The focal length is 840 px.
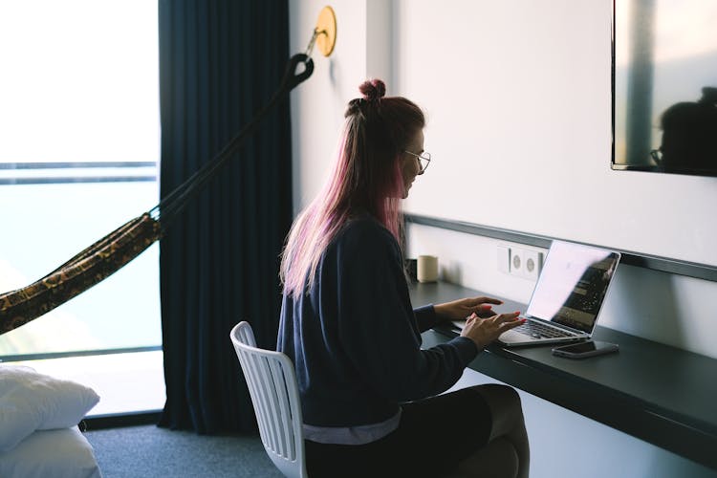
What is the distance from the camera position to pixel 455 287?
258 centimetres

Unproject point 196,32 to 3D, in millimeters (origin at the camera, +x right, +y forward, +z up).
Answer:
(-640, 3312, 817)

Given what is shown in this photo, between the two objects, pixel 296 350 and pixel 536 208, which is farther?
pixel 536 208

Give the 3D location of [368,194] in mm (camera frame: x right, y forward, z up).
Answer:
(20, 1691, 90)

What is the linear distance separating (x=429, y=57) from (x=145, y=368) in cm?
194

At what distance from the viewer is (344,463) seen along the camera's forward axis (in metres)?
1.64

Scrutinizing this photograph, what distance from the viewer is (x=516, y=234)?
231 cm

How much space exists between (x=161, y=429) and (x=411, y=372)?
2.10m

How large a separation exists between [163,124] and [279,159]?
19.1 inches

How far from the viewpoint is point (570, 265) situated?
6.64 feet

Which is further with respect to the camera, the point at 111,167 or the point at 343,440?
the point at 111,167

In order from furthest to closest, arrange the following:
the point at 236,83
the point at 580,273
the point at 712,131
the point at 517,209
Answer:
the point at 236,83 → the point at 517,209 → the point at 580,273 → the point at 712,131

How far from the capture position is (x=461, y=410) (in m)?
1.76

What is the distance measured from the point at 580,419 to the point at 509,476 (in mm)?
508

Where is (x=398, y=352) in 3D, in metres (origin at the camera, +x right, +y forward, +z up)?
(0.07, 1.55, -0.21)

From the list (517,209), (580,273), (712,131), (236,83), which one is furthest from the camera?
(236,83)

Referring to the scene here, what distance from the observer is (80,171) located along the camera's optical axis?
3.56 metres

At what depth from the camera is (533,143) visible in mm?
2250

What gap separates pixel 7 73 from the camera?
3.46 meters

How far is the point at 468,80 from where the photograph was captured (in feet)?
8.20

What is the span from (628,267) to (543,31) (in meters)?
0.66

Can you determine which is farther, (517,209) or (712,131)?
(517,209)

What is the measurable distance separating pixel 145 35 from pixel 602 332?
2377 mm
